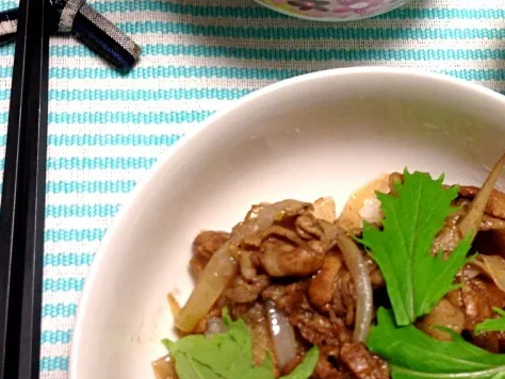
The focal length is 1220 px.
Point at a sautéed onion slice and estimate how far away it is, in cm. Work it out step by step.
Position in the image: (226, 265)
Edge pixels: (177, 328), (283, 199)
Apparent size = √((283 − 177)² + (328 − 199)²) = 167 px
True size ≈ 5.2 cm
Distance = focal length × true size ÷ apparent size = 1220 × 5.2 ÷ 167 = 38.0 cm
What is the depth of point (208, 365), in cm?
36.2
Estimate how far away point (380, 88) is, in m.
0.391
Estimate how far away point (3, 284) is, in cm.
38.3
